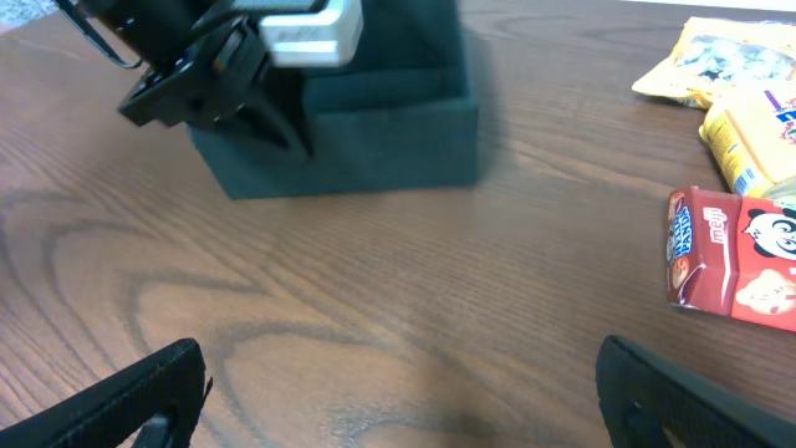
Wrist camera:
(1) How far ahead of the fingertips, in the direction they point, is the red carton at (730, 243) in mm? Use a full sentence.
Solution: The along-axis distance from the fingertips to the red carton works out to 109 mm.
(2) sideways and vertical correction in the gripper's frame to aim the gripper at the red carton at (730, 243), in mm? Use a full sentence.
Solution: The alignment correction needed for the red carton at (730, 243) in the tool frame is 170 mm right and 22 mm down.
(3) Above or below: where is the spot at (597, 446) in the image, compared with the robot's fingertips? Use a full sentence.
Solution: In the image, the spot at (597, 446) is below the robot's fingertips.
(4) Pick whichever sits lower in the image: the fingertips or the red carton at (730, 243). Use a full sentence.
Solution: In the image, the fingertips appear lower than the red carton at (730, 243).
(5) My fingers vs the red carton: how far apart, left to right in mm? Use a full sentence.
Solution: The sideways correction needed to align the end effector with the red carton is 170 mm right.
